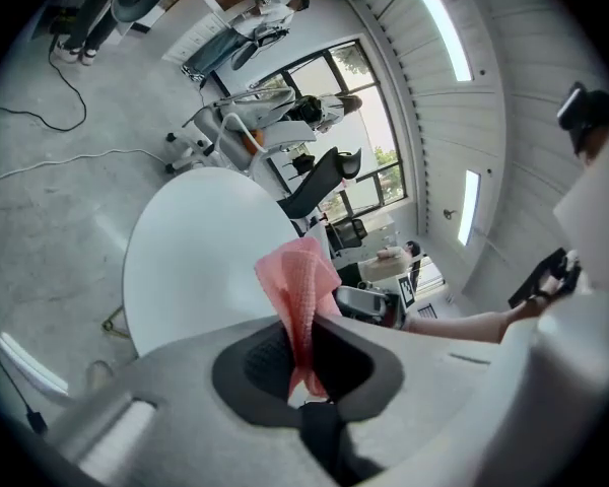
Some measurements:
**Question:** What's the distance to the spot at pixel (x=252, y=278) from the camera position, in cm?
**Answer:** 23.7

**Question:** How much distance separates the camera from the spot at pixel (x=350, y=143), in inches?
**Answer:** 105.2

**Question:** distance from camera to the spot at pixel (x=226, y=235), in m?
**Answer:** 0.216

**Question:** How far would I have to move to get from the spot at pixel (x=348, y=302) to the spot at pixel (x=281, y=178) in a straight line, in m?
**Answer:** 3.077

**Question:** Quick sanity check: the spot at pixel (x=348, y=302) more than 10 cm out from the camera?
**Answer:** yep

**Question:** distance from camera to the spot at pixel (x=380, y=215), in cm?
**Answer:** 329.3

